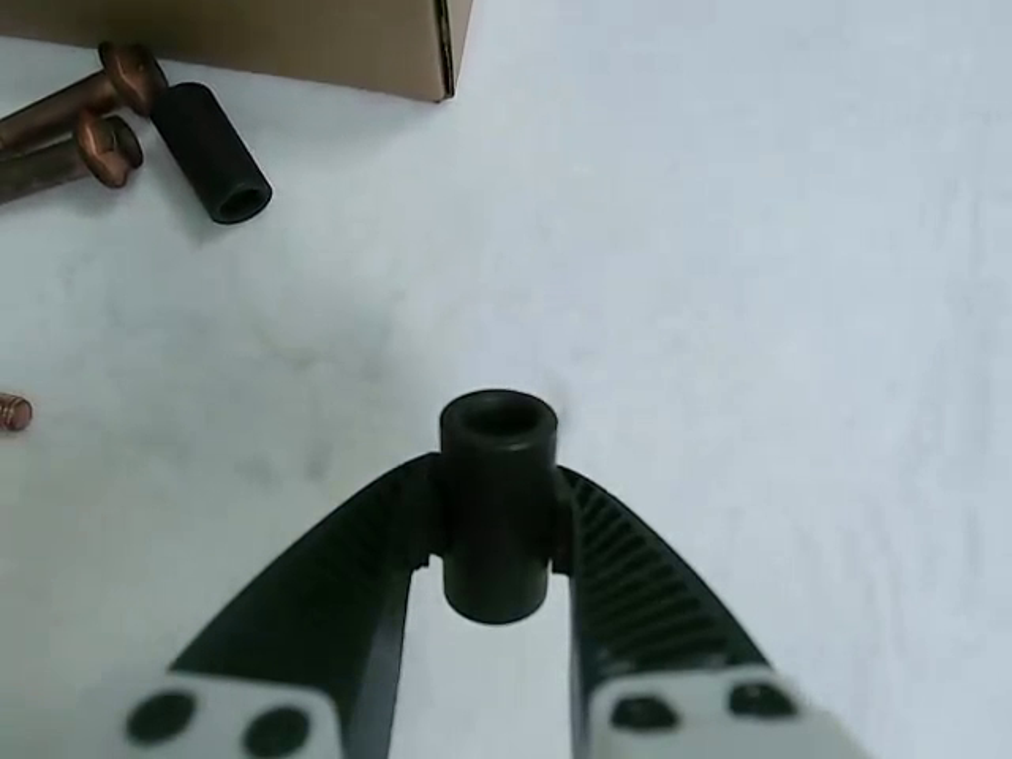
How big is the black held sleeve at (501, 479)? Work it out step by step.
Real size ≈ 4.4 cm
Endpoints: (500, 624), (503, 390)
Size in the image = √((503 - 500)² + (624 - 390)²) = 234 px
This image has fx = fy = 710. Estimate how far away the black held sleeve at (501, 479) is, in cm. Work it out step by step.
Depth = focal length · real size / size in the image = 710 · 4.4 / 234 = 13.4 cm
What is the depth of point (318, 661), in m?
0.082
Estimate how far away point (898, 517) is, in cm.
19.0
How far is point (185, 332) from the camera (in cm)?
19.7
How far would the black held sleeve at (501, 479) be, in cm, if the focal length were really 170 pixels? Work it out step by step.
Depth = focal length · real size / size in the image = 170 · 4.4 / 234 = 3.2 cm
